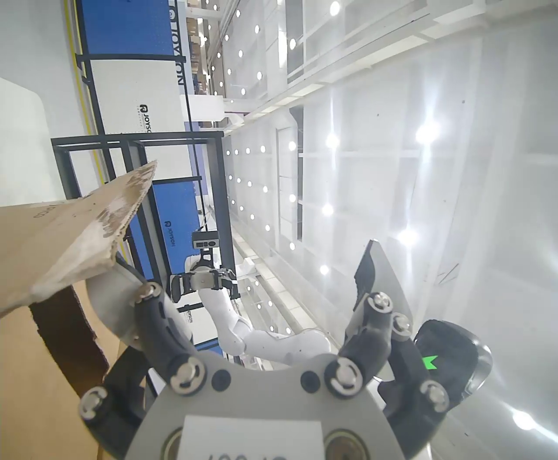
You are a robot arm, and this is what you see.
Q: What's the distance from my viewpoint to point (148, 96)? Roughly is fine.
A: 233 cm.
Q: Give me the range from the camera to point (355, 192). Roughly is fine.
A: 464 cm.
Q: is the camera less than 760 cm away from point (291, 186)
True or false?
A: True.
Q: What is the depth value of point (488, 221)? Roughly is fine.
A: 322 cm.
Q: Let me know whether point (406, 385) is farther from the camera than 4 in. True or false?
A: False.
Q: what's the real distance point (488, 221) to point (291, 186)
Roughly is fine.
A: 418 cm.
